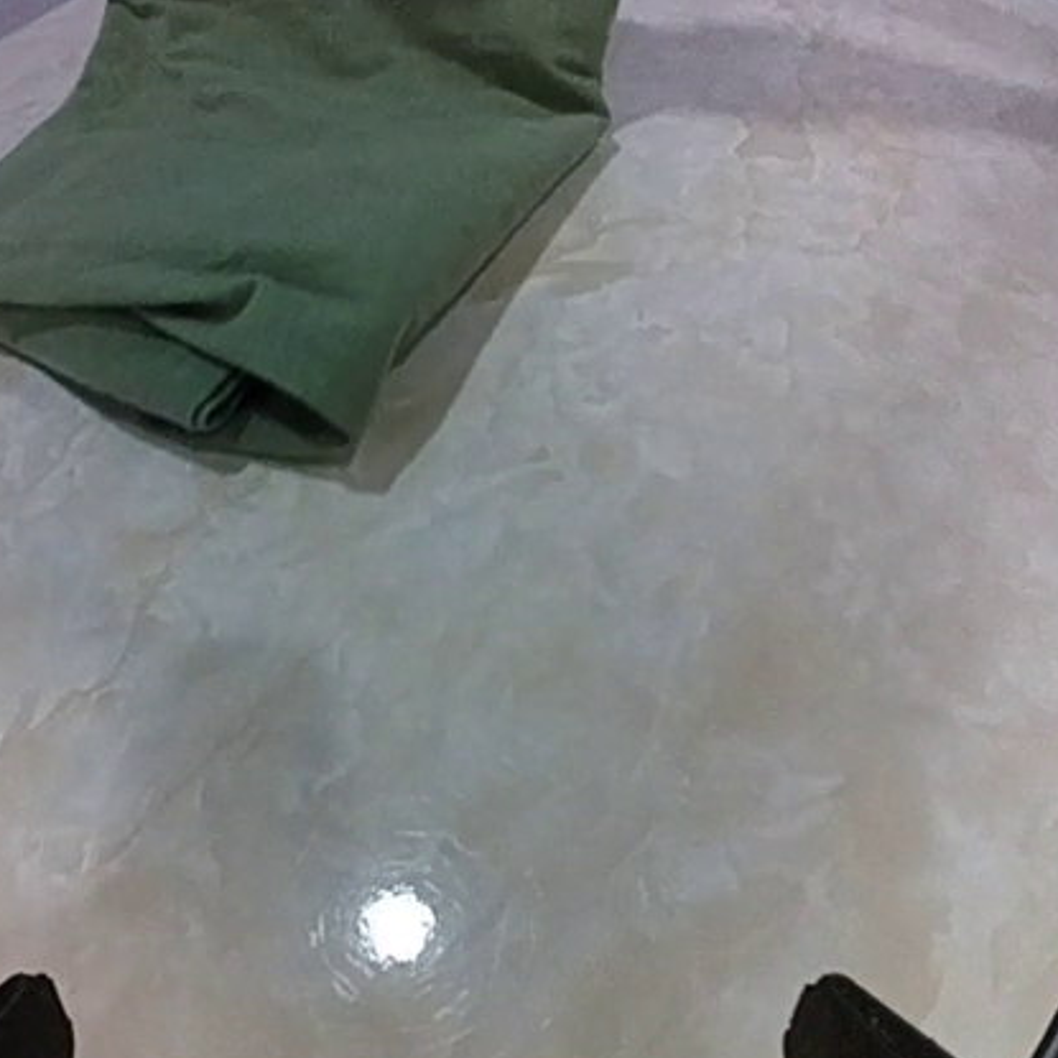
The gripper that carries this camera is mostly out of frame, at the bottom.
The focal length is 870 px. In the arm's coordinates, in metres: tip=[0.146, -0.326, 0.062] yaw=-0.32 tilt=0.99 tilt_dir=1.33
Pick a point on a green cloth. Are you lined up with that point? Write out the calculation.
Green cloth: at (268, 184)
Spot straight below the gripper: (466, 1053)
Error right in the image ≈ -0.054 m
Error up in the image ≈ 0.235 m
Image right, in the arm's axes = (cos(yaw), sin(yaw)) = (cos(-0.32), sin(-0.32)) = (0.949, -0.315)
Image up, in the arm's axes = (-sin(yaw), cos(yaw)) = (0.315, 0.949)
Move = error right × image right + error up × image up = -0.054 × (0.949, -0.315) + 0.235 × (0.315, 0.949) = (0.023, 0.240) m
New position = tip + move = (0.146, -0.326) + (0.023, 0.240) = (0.169, -0.086) m
Distance to move = √(0.023² + 0.240²) = 0.241 m
Lined up (within 0.02 m)? 0.241 ≥ 0.02, so no
